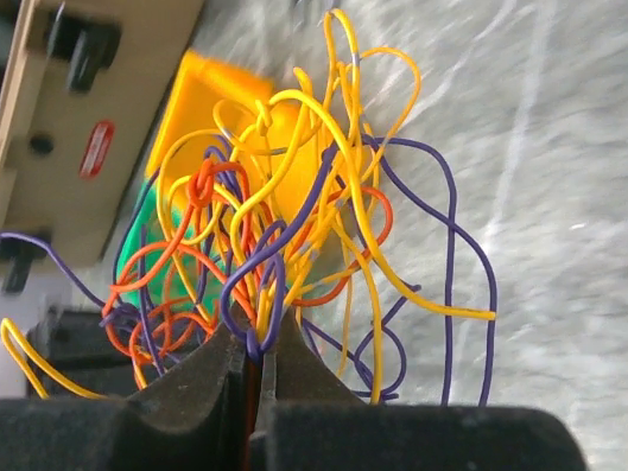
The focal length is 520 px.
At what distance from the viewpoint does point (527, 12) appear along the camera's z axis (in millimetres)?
325

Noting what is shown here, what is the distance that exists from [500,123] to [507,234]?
0.232 feet

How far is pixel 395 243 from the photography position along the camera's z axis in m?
0.390

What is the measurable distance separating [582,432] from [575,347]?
5.0 cm

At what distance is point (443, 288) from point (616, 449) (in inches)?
5.29

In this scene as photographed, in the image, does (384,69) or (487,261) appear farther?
(384,69)

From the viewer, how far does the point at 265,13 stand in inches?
18.92

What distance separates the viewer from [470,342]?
0.352 m

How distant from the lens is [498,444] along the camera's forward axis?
32 millimetres

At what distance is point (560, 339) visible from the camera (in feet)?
1.030

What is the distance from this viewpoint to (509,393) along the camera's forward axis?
334mm

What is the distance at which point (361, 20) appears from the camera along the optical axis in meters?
0.408

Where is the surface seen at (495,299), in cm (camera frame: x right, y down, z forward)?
(11.6, 4.1, 33.8)

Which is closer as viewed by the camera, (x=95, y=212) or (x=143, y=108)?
(x=143, y=108)

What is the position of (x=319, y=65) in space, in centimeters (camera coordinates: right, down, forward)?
(0.4, -14.3, 43.8)

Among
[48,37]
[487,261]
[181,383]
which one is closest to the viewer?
[181,383]

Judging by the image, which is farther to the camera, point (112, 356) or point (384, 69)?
point (384, 69)

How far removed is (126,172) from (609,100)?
51.5 cm

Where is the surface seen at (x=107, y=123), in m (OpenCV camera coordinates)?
(-0.228, -0.123, 0.556)

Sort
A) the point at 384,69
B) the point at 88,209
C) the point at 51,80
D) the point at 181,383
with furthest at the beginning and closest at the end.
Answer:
the point at 88,209 → the point at 51,80 → the point at 384,69 → the point at 181,383

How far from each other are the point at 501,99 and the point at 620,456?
0.221 meters

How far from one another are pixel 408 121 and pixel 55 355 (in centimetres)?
27.9

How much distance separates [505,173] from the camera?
1.101 feet
